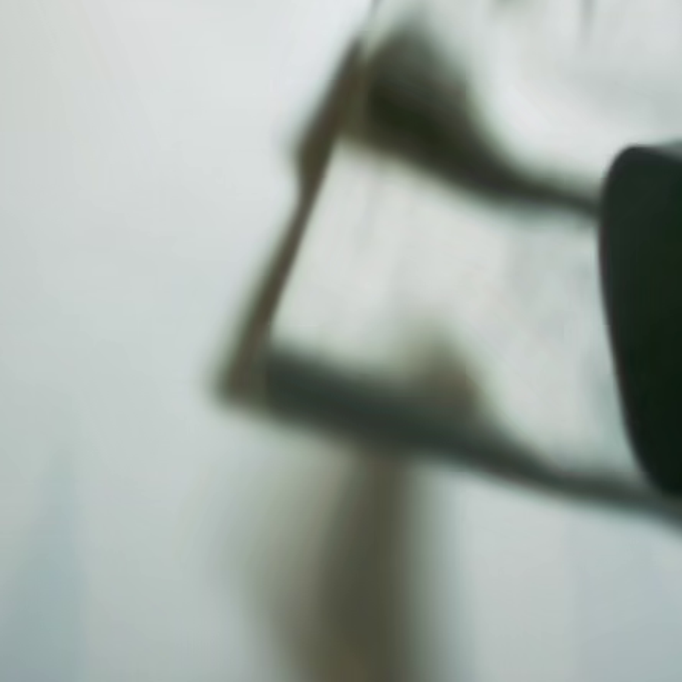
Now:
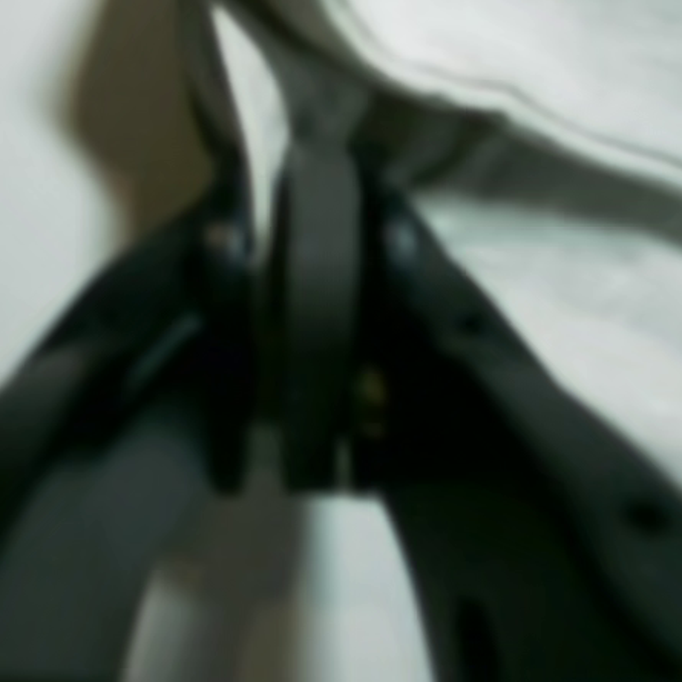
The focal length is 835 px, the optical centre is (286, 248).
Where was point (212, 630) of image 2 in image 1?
[332, 604]
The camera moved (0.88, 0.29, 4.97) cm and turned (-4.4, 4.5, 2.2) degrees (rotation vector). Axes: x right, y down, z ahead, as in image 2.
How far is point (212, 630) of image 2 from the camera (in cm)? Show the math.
Match in image 1: (332, 604)
Lens distortion: small
Corrected for the turn = (332, 604) rotated by (4.4, -4.5, -2.2) degrees = (278, 529)
Shift in y = 529 - 630 = -101 px
Pixels from centre = 529 - 248 = 281 px
Depth = (focal length × move down - pixels from centre × move ahead) / shift = (835 × 0.29 - 281 × 4.97) / (-101) = (242.15 - 1396.57) / (-101) = -1154.42 / (-101) = 11.4 cm
